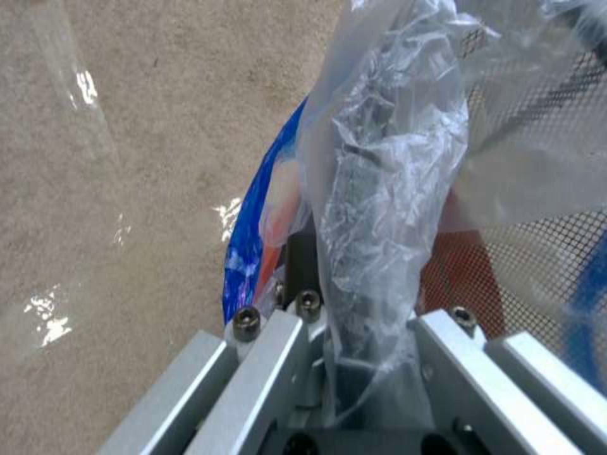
From where the picture was taken, the point at 149,356 is about 14 in away.
Weighing the point at 48,412 against the point at 506,251 for camera distance, the nearer is the point at 506,251.
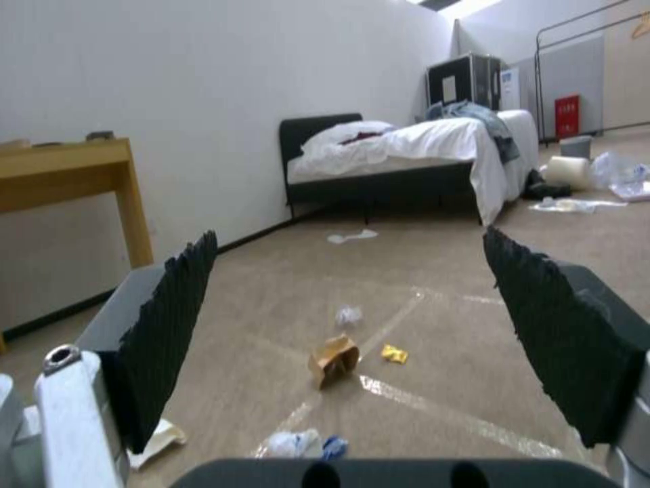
From where the picture was taken, the point at 330,117 is about 155 in away.
Weighing the point at 127,63 against the point at 94,171 for camera distance, the nearer is the point at 94,171.
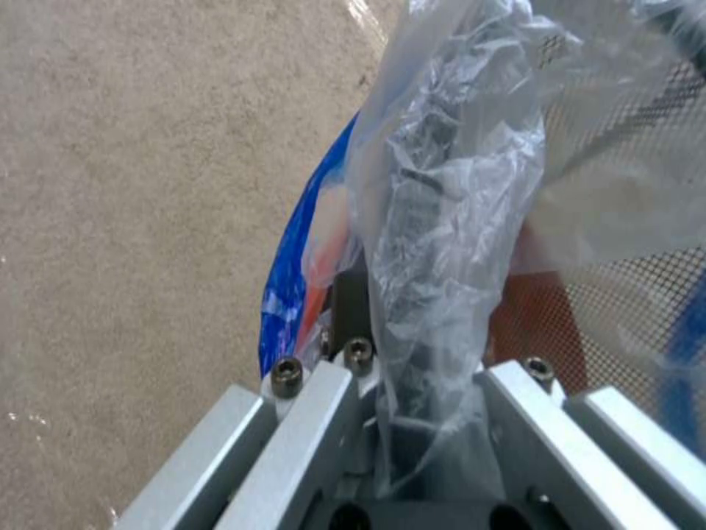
From where the picture was taken, the point at 81,242 is about 16 in away.
Weighing the point at 309,80 against the point at 501,413 for camera distance, the nearer is the point at 501,413.
